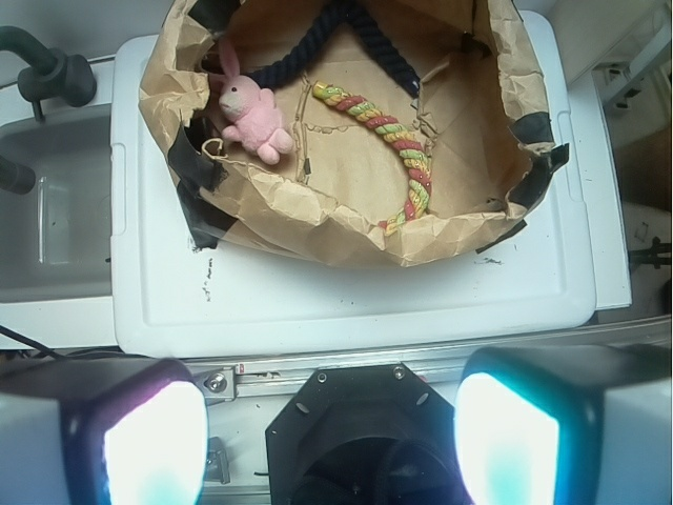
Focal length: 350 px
[request] Tell me the distance from the camera to pixel (x=52, y=307). Measure in inches. Number only.
[reply] 12.4
[request] depth of pixel (x=64, y=344)
Measure in inches. Number only.
[reply] 12.3
[request] Report the depth value at pixel (x=372, y=142). Measure in inches. Number only.
[reply] 11.8
[request] Would pixel (x=361, y=154) be more than 30 inches from the camera in this shot?
[reply] No.
